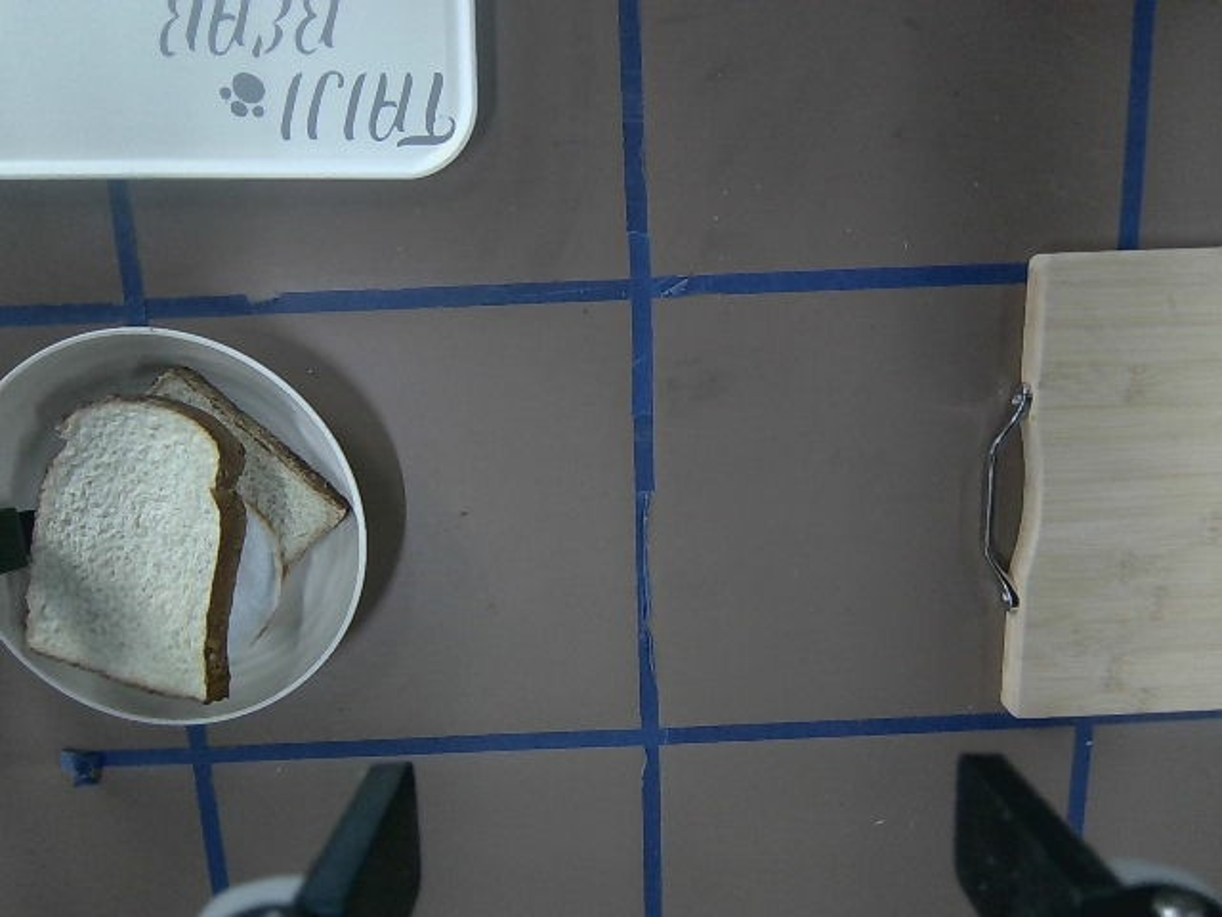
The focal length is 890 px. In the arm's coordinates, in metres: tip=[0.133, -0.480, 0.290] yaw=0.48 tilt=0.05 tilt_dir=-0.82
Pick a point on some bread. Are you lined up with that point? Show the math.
Bread: pixel (142, 514)
Spot straight below the gripper: (632, 484)
Offset right in the image ~ -0.228 m
Offset up in the image ~ -0.002 m
Image right, in the arm's axes = (cos(yaw), sin(yaw)) = (cos(0.48), sin(0.48)) = (0.887, 0.462)
Image up, in the arm's axes = (-sin(yaw), cos(yaw)) = (-0.462, 0.887)
Move = offset right * image right + offset up * image up = -0.228 * (0.887, 0.462) + (-0.002) * (-0.462, 0.887) = (-0.201, -0.107) m
Goal = tip + move = (0.133, -0.480) + (-0.201, -0.107) = (-0.068, -0.587) m
Length of the move = sqrt((-0.201)**2 + (-0.107)**2) = 0.228 m
Lined up (within 0.02 m)? 0.228 >= 0.02, so no
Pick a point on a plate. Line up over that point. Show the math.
Plate: pixel (117, 362)
Spot straight below the gripper: (632, 484)
Offset right in the image ~ -0.246 m
Offset up in the image ~ 0.067 m
Image right, in the arm's axes = (cos(yaw), sin(yaw)) = (cos(0.48), sin(0.48)) = (0.887, 0.462)
Image up, in the arm's axes = (-sin(yaw), cos(yaw)) = (-0.462, 0.887)
Move = offset right * image right + offset up * image up = -0.246 * (0.887, 0.462) + 0.067 * (-0.462, 0.887) = (-0.249, -0.054) m
Goal = tip + move = (0.133, -0.480) + (-0.249, -0.054) = (-0.116, -0.534) m
Length of the move = sqrt((-0.249)**2 + (-0.054)**2) = 0.255 m
Already lined up (within 0.02 m)? 0.255 >= 0.02, so no
